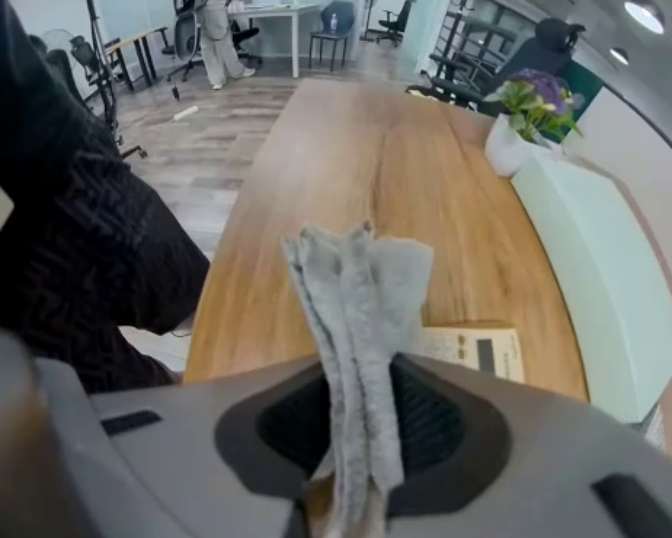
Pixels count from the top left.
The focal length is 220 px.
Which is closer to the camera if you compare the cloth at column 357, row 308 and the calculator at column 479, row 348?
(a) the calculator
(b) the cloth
(b) the cloth
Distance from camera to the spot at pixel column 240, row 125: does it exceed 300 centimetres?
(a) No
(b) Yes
(a) No
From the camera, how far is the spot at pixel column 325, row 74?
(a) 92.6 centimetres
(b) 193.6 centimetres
(b) 193.6 centimetres
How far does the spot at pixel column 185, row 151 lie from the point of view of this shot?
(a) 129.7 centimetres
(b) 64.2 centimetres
(a) 129.7 centimetres
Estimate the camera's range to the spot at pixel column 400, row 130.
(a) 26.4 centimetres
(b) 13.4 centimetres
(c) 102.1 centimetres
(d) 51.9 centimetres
(a) 26.4 centimetres
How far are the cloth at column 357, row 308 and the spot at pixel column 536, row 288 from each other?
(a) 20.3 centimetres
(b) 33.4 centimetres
(a) 20.3 centimetres
